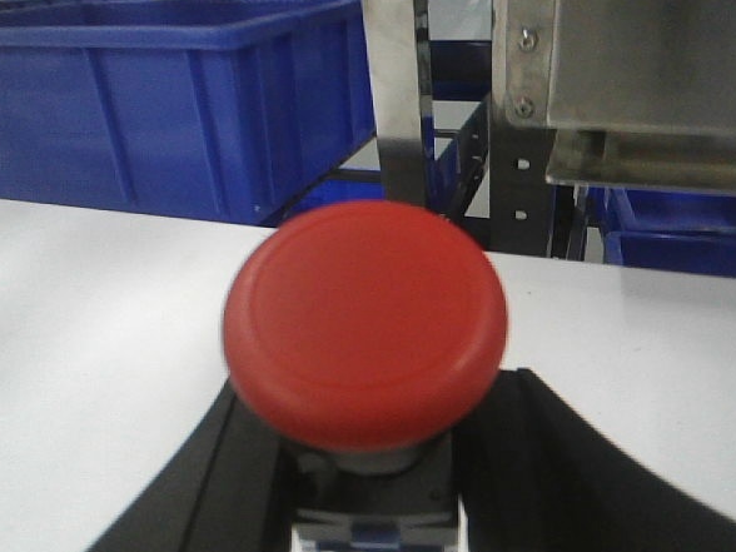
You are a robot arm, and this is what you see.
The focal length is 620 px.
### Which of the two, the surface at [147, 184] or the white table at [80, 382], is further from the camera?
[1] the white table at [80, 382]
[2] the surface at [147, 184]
2

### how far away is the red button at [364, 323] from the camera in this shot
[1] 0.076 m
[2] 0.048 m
1

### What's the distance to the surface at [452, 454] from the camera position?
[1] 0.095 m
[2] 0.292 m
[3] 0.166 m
1

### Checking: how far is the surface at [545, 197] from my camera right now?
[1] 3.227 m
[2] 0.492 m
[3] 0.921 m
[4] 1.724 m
2

